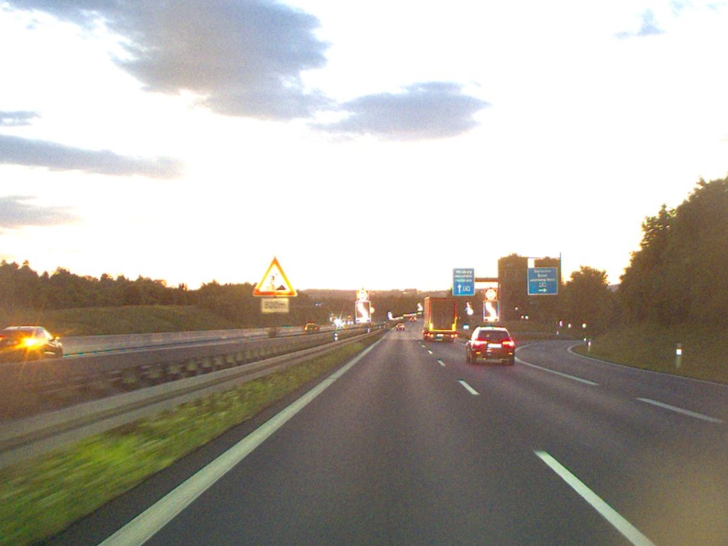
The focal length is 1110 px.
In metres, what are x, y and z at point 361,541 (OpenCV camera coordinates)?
(-0.02, 1.80, 7.78)

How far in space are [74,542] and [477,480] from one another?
173 inches

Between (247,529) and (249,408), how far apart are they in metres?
11.2

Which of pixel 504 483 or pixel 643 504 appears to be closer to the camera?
pixel 643 504

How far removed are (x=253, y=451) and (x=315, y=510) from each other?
435 centimetres

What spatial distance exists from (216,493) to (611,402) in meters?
14.2

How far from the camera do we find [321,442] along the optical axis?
14.6 m

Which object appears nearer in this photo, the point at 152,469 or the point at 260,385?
the point at 152,469

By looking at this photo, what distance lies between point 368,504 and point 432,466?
8.64ft

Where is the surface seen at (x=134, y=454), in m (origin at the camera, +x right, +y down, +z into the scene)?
(-2.31, 1.74, 11.26)

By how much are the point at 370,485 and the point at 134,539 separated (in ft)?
10.3

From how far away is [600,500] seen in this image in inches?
381

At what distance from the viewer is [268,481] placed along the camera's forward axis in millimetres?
10730

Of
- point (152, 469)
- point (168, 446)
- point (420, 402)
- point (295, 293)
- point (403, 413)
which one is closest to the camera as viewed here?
point (152, 469)

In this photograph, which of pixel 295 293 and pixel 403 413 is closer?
pixel 403 413

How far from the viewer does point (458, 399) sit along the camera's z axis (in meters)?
23.0

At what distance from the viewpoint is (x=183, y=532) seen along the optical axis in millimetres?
8138

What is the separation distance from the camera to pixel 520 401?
22537 millimetres

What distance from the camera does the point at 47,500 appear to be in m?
9.44

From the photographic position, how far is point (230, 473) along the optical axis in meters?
11.5

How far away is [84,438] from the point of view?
1048 centimetres

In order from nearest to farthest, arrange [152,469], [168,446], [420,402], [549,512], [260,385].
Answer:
[549,512], [152,469], [168,446], [420,402], [260,385]

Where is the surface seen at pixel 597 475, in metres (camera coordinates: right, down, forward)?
(2.41, 2.00, 11.33)
